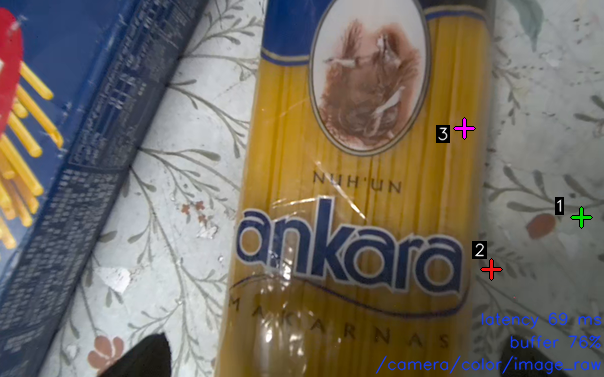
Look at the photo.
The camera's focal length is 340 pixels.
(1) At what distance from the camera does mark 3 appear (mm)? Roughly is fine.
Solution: 100 mm
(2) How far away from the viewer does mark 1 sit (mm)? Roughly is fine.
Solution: 112 mm
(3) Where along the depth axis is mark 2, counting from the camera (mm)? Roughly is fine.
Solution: 118 mm
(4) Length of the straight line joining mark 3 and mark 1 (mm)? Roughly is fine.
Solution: 58 mm
